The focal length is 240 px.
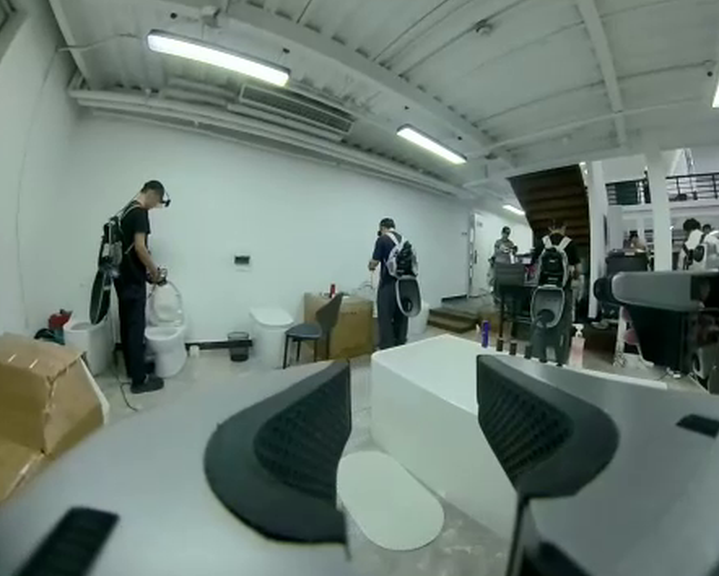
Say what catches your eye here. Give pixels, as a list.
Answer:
- bath mat (389, 501)

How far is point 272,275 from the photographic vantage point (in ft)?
9.94

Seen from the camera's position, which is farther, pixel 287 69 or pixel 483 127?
pixel 483 127

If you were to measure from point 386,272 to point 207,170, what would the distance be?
92.89 inches

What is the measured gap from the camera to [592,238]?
2413mm

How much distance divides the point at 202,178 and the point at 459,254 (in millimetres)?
4660

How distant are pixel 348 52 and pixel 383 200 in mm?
2413

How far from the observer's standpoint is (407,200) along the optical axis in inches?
157.67

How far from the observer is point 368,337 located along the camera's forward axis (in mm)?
2910

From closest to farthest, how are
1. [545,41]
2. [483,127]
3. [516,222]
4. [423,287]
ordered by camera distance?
[545,41] → [483,127] → [423,287] → [516,222]

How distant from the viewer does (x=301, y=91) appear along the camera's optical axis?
1857 millimetres

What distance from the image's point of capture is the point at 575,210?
3.05 meters

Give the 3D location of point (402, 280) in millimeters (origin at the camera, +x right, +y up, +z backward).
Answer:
(461, 73, -2640)

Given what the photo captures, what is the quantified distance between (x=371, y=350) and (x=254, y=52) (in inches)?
129.42

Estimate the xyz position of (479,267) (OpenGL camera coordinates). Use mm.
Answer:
(2731, 410, -5193)

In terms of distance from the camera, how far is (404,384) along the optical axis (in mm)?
1201

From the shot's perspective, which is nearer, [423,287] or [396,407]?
[396,407]

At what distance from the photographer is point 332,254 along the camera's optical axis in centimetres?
341.7
